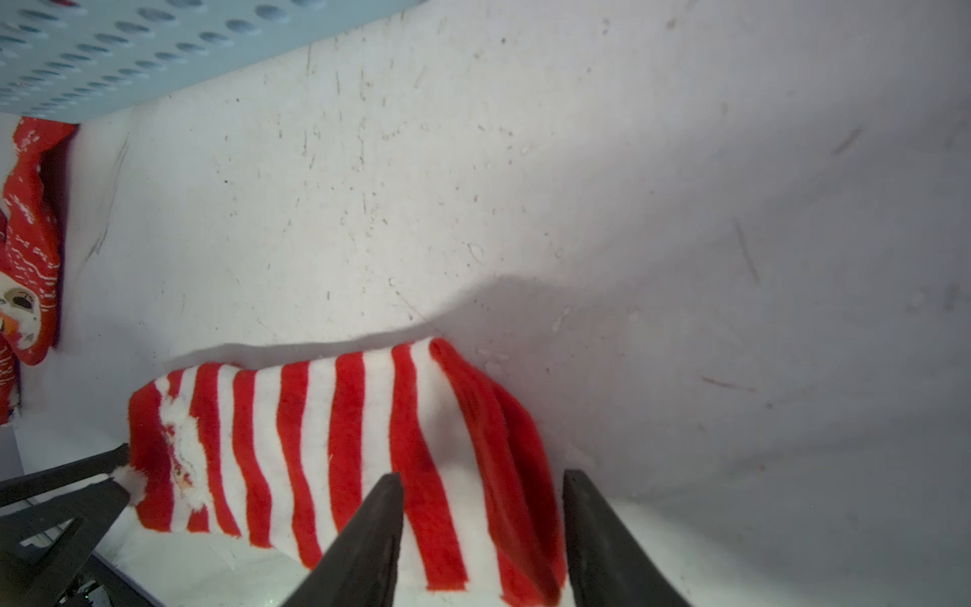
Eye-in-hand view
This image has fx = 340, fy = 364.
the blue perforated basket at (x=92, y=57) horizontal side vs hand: left
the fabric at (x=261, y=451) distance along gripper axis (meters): 0.044
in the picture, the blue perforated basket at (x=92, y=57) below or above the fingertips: above
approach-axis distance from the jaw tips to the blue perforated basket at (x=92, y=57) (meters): 0.087
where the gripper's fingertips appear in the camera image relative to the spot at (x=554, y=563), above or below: above
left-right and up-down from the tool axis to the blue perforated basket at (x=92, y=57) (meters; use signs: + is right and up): (-0.146, 0.106)
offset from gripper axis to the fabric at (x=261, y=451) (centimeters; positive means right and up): (-9.9, -3.8)
